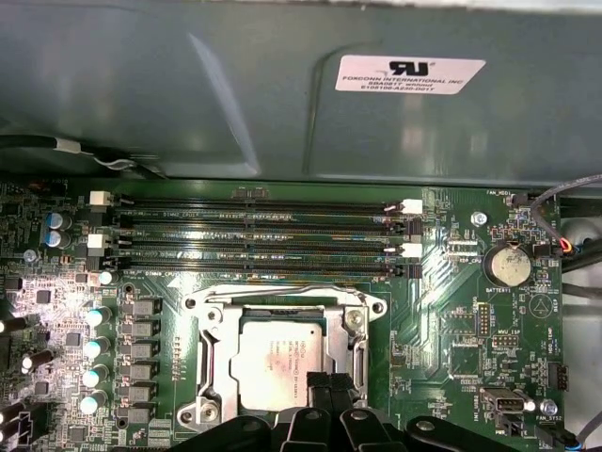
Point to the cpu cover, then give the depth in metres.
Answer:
(286, 306), 0.181 metres

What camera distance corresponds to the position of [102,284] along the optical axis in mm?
186

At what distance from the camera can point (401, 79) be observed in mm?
85

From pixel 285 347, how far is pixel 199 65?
0.133 m

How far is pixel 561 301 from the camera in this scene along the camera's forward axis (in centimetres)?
19.0

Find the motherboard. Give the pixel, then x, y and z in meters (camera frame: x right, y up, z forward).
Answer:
(490, 330), at (0.097, -0.050, 0.188)

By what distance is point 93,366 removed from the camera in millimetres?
184

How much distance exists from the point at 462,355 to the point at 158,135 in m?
0.175

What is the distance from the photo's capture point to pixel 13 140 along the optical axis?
134mm

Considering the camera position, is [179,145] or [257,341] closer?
[179,145]

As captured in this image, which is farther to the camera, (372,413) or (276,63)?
(372,413)

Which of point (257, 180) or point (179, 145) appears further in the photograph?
point (257, 180)

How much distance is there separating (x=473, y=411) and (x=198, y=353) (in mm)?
142

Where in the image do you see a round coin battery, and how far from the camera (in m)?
(508, 264), 0.185 m

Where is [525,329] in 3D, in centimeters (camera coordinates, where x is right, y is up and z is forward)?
(11.5, -5.0, 18.9)

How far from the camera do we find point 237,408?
0.179 meters

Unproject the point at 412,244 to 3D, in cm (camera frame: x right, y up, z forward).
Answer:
(5.2, -0.6, 17.3)

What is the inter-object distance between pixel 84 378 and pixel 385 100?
18.2 cm

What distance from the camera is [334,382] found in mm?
142

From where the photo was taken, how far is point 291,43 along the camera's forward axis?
0.235ft
